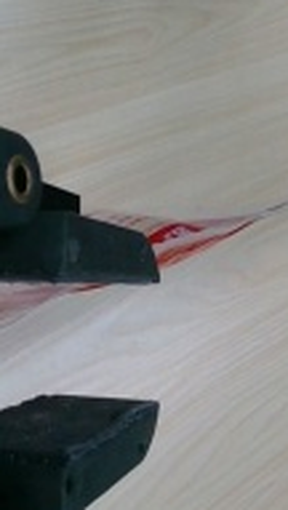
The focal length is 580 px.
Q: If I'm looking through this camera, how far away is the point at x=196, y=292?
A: 399 millimeters
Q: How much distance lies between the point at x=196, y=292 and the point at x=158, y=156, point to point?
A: 95 millimeters
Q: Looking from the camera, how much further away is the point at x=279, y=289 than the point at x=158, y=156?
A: 65 millimeters
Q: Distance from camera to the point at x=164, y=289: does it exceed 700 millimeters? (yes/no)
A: no
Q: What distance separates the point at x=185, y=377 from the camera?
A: 399 millimeters
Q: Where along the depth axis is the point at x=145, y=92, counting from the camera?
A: 369 millimeters
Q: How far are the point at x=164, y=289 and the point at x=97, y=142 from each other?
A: 104 millimeters
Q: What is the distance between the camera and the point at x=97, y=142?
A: 353 millimeters
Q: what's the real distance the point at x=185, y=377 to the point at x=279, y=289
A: 104 millimeters
